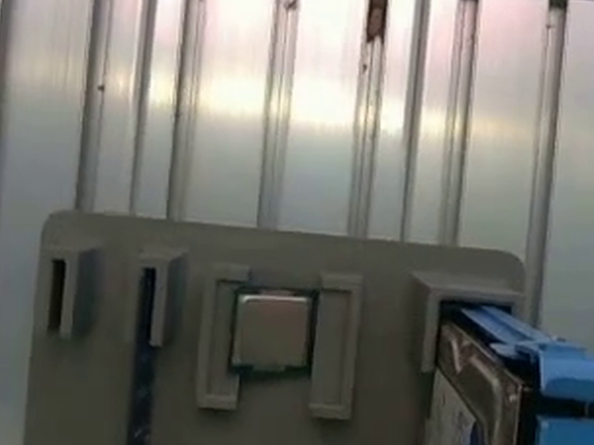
Seen from the camera, the blue rail @ [571, 438] lies at a depth of 181mm.
The distance from the camera to the spot at [461, 10] is 344mm.
The range from the camera to the spot at [389, 4] is 340mm.
The z-distance from the camera to the spot at [387, 373] is 332mm.
The spot at [387, 373] and the blue rail @ [571, 438] sit about 154mm from each other.
Seen from the camera, the spot at [238, 306] lies at a depth of 324mm.
The estimated depth of the spot at [104, 383] from the camera is 337mm.
The z-distance from the camera to the spot at [120, 326] is 336mm.
